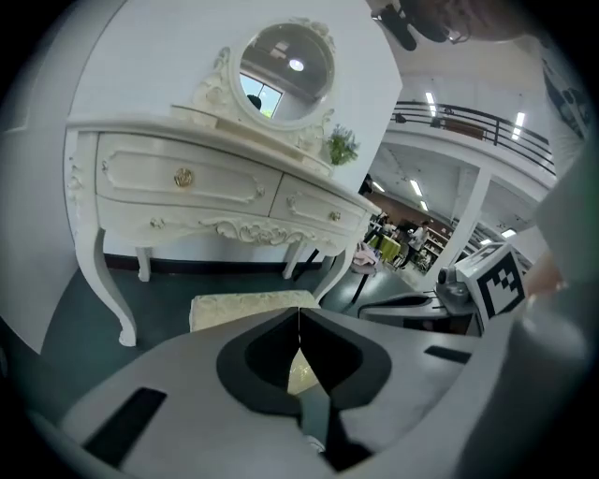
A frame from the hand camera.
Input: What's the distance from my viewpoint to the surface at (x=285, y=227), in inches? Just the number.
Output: 15.5
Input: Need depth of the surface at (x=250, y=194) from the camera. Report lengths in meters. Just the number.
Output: 0.296
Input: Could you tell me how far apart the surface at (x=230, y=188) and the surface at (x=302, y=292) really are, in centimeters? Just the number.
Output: 35.3
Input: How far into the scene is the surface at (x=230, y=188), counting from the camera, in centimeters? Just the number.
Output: 26.3
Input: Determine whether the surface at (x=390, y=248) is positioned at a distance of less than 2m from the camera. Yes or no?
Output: No.
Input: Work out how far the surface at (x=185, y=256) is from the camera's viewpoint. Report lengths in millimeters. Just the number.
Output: 676
